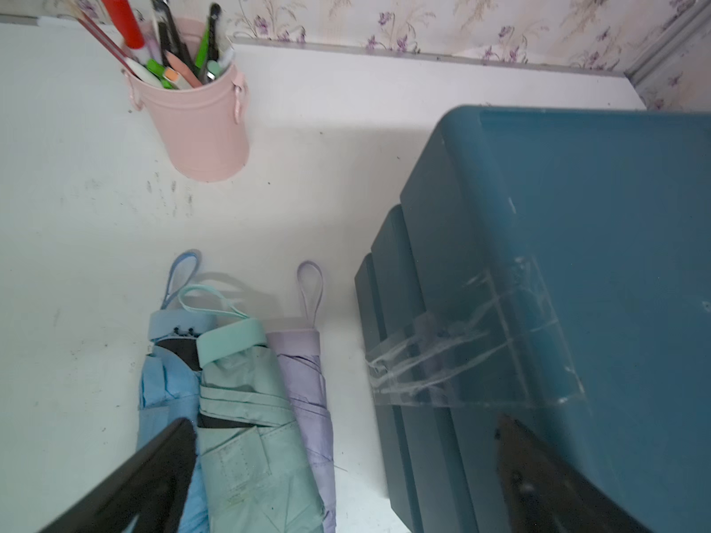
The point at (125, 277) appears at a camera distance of 298 mm.
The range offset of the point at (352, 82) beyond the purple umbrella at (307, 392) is 201 mm.
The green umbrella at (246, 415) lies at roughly 222 mm from the camera.
